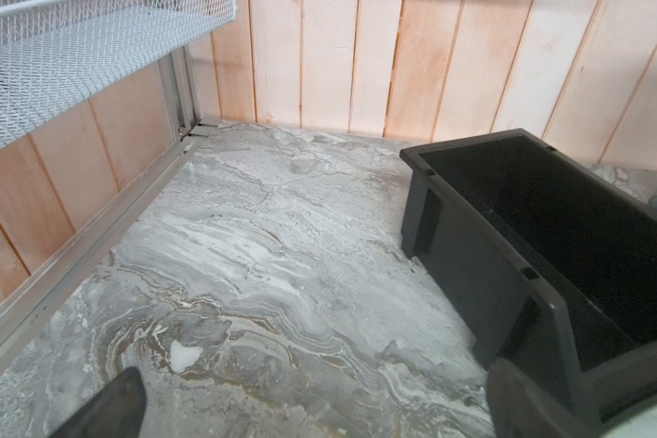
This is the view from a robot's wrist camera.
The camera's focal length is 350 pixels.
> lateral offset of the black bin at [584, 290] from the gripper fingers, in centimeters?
Close to 20.4 cm to the right.
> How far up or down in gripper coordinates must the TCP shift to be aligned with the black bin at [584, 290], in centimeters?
It's 9.7 cm down.
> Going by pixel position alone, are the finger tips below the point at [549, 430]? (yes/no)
No.
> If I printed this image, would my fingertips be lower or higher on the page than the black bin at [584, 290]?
The fingertips are lower in the image.
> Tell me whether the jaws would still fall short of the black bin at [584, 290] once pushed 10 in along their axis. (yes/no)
No
